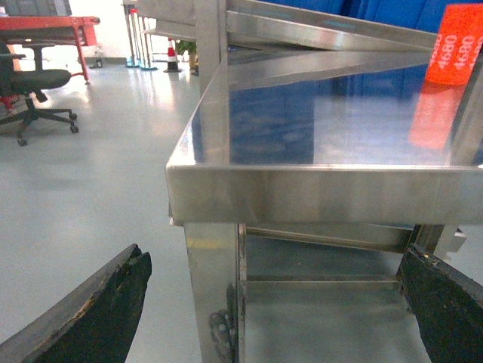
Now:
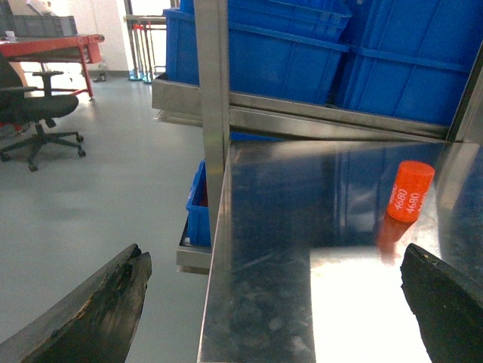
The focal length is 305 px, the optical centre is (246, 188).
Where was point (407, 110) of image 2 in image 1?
[431, 22]
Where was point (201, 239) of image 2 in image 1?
hidden
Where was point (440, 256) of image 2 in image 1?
out of view
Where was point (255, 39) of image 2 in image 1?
out of view
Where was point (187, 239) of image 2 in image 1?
hidden
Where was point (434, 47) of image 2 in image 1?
out of view
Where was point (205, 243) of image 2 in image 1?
hidden
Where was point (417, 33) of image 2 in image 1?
out of view
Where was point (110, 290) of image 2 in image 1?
on the gripper
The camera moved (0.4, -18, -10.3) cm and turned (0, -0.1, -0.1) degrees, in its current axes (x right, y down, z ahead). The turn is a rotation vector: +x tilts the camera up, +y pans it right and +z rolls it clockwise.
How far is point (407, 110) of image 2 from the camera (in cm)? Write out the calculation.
Match in image 1: (431, 22)
Lens distortion: small
Without the rotation = (431, 22) rotated by (0, 0.1, 0.1) degrees = (432, 22)
Parallax in y = 22 - 110 = -88 px
Pixels from centre = 22 - 188 = -166 px
Depth = (focal length * move down - pixels from centre * move ahead) / parallax = (305 * (-18) - (-166) * (-10.3)) / (-88) = (-5490 - 1709.8) / (-88) = -7199.8 / (-88) = 81.8 cm
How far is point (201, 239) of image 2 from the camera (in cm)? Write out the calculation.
Match in image 1: hidden, so can't triangulate
Depth: about 105.2 cm
